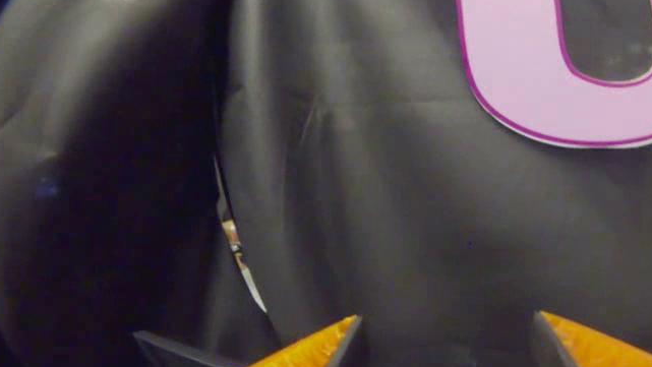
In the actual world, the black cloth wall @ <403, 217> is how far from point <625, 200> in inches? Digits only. 9.2
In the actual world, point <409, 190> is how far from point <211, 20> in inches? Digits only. 11.7
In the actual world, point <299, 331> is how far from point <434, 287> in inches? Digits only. 7.1
